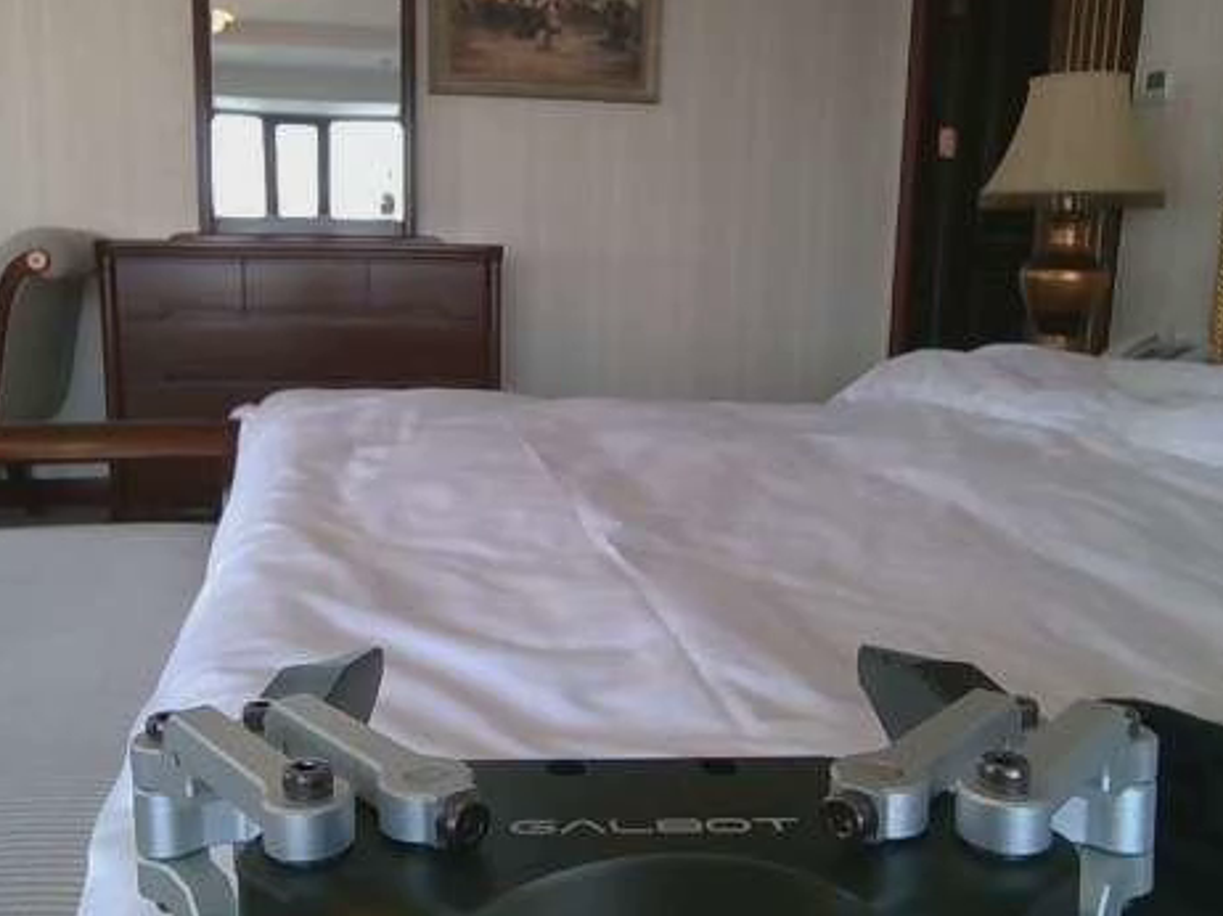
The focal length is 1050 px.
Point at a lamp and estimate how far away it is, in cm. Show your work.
Position in the image: (1076, 165)
Edge pixels: (1027, 307), (1121, 74)
Size in pixels = sqrt((1121 - 1027)^2 + (307 - 74)^2) = 251 px
Physical size ≈ 59.2 cm
Depth = focal length * physical size / size in pixels = 1050 * 59.2 / 251 = 247.6 cm
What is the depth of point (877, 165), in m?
3.872
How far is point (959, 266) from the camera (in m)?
3.797
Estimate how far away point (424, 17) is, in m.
3.438
